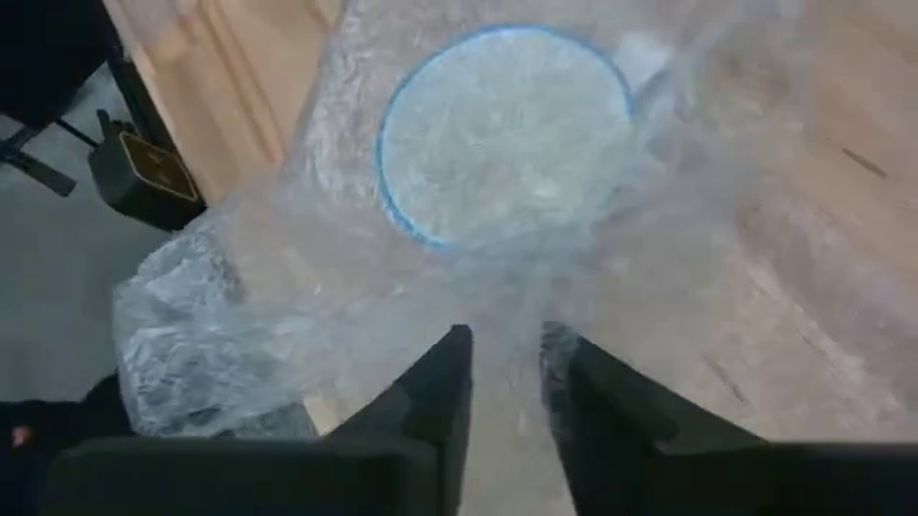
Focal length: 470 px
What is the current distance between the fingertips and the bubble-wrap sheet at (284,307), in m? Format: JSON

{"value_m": 0.195}

